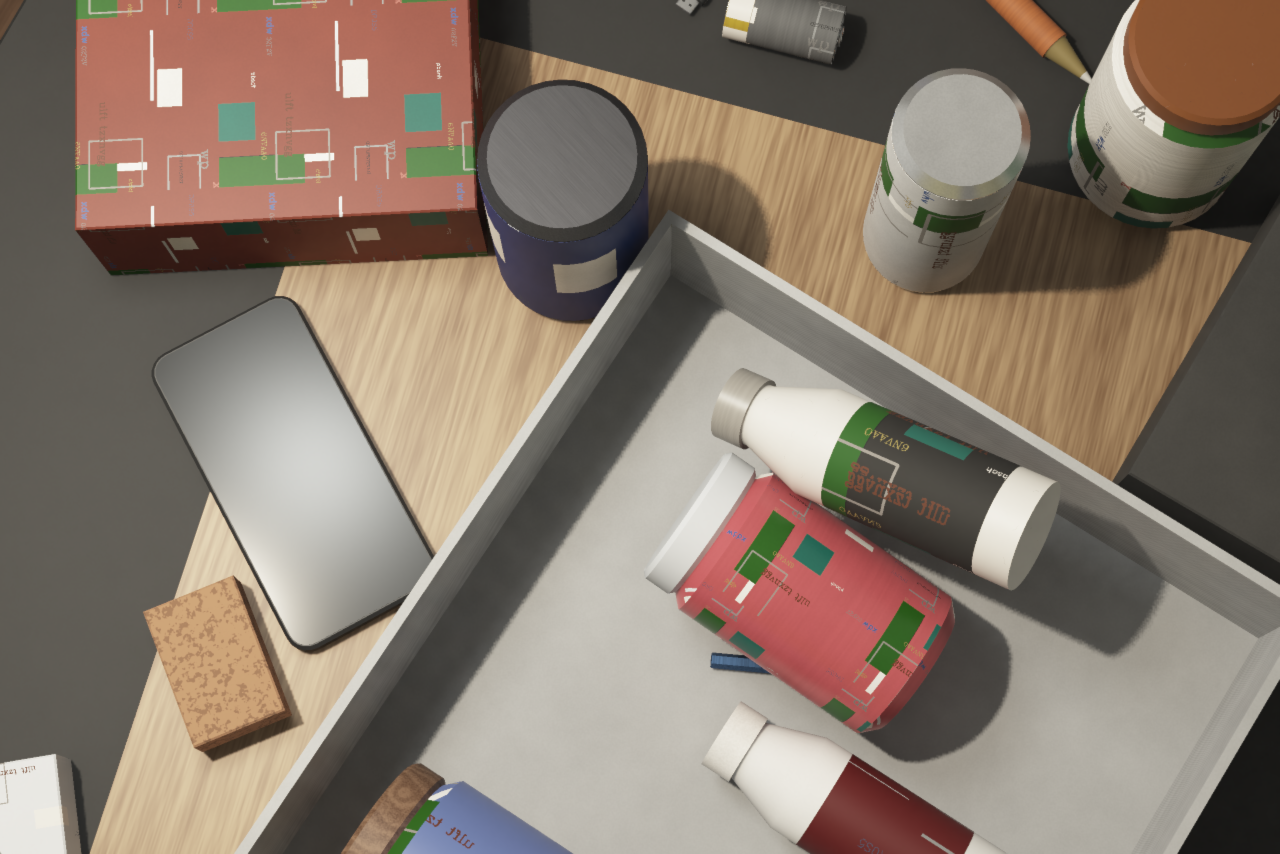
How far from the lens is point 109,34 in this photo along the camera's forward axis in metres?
0.972

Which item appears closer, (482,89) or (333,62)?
(333,62)

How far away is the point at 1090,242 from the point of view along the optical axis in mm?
1018

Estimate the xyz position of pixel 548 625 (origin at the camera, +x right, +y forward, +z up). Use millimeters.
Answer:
(-38, 979, -83)

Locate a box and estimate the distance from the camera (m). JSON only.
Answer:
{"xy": [217, 664], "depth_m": 0.958}

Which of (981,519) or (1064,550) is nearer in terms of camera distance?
(981,519)

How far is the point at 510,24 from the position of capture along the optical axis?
1042 millimetres

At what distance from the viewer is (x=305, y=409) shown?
995 millimetres

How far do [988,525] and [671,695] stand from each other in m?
0.170

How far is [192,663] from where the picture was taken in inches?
37.71

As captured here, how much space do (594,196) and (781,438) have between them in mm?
119

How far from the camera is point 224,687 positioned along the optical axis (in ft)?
3.135

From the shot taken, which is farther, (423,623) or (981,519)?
(423,623)

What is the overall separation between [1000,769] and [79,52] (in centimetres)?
48.3

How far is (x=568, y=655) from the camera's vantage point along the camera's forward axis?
97.6 centimetres

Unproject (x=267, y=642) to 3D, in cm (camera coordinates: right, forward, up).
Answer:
(-15.6, 98.1, -9.0)

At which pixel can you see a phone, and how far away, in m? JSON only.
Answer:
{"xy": [293, 472], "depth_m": 0.989}

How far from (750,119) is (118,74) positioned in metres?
0.272

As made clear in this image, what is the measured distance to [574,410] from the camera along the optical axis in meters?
0.987
